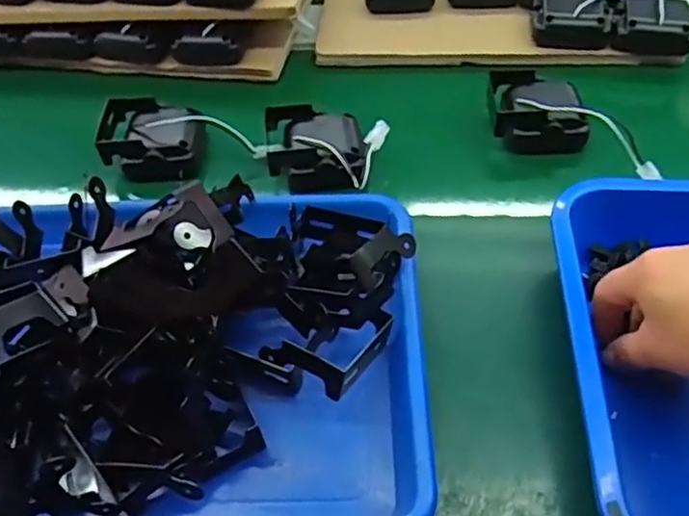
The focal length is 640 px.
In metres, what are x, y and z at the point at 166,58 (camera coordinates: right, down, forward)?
(-0.177, -0.198, 0.638)

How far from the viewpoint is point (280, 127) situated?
55.2 centimetres

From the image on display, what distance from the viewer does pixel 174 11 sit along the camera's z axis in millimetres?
598

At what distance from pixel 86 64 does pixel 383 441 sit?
51.2 centimetres

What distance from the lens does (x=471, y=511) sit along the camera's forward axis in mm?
336

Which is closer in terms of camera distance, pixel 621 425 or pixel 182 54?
pixel 621 425

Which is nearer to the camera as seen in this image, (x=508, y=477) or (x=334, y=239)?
(x=508, y=477)

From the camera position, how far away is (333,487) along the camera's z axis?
345 millimetres

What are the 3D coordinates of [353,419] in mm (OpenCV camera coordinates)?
(5, 94, 374)

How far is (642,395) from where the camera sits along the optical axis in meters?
0.373

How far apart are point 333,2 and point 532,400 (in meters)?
0.495

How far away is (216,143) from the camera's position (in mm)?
570

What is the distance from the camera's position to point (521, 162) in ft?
1.796

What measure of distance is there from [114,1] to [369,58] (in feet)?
0.828

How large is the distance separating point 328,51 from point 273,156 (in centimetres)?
19.2

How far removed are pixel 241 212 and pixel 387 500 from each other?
19.8cm

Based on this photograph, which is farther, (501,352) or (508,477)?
(501,352)

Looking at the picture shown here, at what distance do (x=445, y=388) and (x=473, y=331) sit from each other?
1.96 inches

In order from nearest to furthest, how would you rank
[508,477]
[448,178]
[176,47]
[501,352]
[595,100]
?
[508,477]
[501,352]
[448,178]
[176,47]
[595,100]

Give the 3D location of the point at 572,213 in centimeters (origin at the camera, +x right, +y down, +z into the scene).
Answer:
(15.3, -3.0, 43.1)

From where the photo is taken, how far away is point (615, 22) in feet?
1.985

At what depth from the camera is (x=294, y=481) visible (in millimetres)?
349

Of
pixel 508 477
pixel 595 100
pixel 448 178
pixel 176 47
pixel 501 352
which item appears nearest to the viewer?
pixel 508 477
